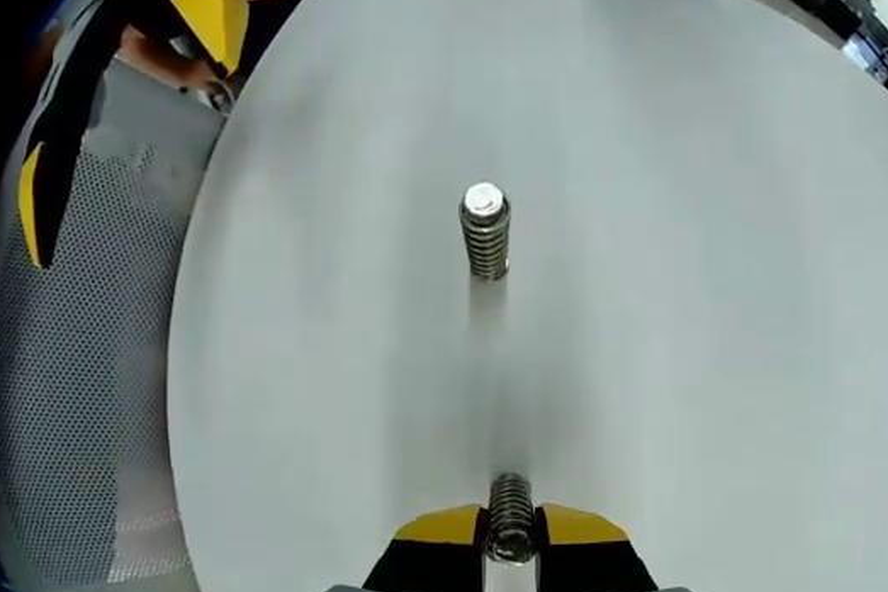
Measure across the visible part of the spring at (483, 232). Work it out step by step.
Real size ≈ 1.4 cm
Endpoints: (464, 232), (508, 232)
Apparent size = 508 - 464 = 44 px
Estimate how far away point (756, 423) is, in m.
0.143
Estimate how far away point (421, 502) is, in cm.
14.1
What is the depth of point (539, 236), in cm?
15.5
